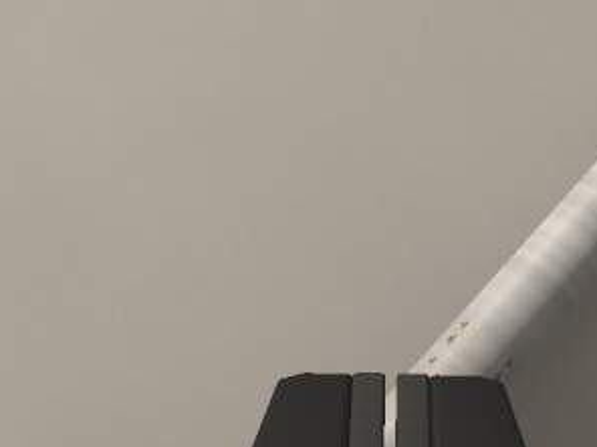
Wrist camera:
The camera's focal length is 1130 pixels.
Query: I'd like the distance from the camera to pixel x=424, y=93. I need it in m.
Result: About 0.11 m from the camera.
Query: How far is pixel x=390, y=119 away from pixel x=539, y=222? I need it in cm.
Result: ~2 cm
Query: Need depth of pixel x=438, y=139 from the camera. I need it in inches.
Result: It's 4 in away.
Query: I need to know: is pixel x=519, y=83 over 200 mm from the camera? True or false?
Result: False.
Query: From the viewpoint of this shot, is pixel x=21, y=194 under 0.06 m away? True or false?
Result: False.
